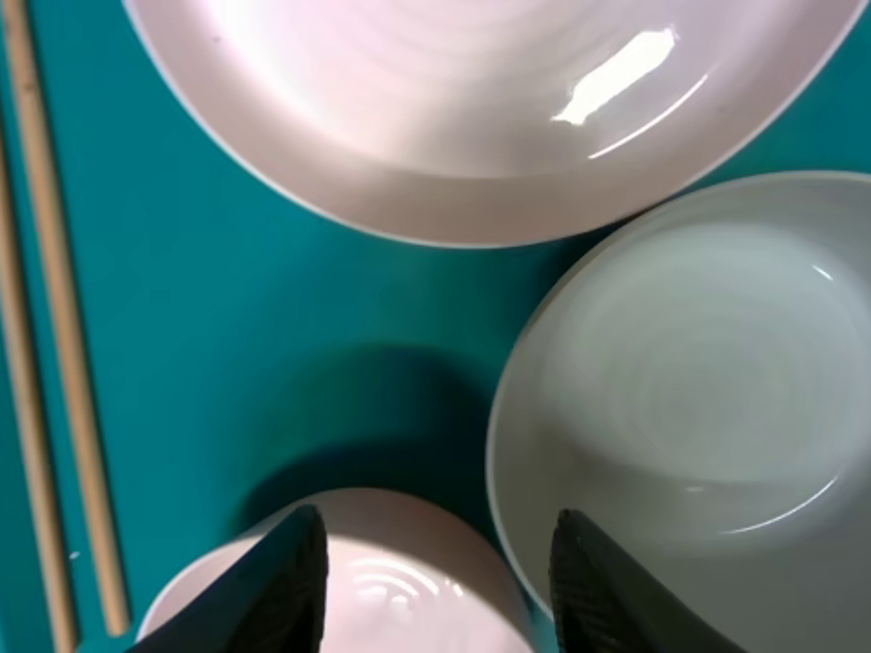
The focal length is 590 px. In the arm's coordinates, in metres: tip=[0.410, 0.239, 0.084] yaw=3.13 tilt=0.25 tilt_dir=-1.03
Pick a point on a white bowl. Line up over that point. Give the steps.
White bowl: at (757, 401)
Spot straight below the gripper: (474, 379)
Error right in the picture ≈ 0.079 m
Error up in the picture ≈ -0.002 m
Picture right, in the arm's axes = (cos(yaw), sin(yaw)) = (cos(3.13), sin(3.13)) = (-1.000, 0.012)
Picture up, in the arm's axes = (-sin(yaw), cos(yaw)) = (-0.012, -1.000)
Move = error right × picture right + error up × picture up = 0.079 × (-1.000, 0.012) + (-0.002) × (-0.012, -1.000) = (-0.079, 0.003) m
Goal = tip + move = (0.410, 0.239) + (-0.079, 0.003) = (0.331, 0.242) m
Length of the move = √((-0.079)² + 0.003²) = 0.079 m
Already lined up (within 0.02 m)? 0.079 ≥ 0.02, so no
